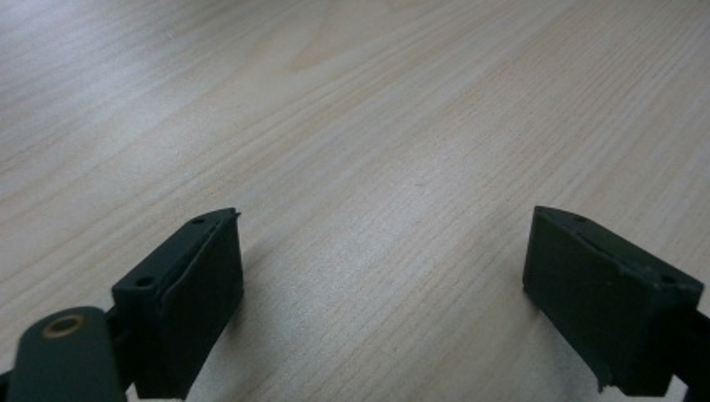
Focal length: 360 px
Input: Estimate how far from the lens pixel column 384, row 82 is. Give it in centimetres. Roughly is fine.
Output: It's roughly 14 cm from the lens.
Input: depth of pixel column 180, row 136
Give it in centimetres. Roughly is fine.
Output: Depth: 13 cm.
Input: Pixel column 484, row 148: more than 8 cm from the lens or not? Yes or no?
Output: yes
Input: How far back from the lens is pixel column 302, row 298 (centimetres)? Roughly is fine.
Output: The camera is 10 cm from pixel column 302, row 298.
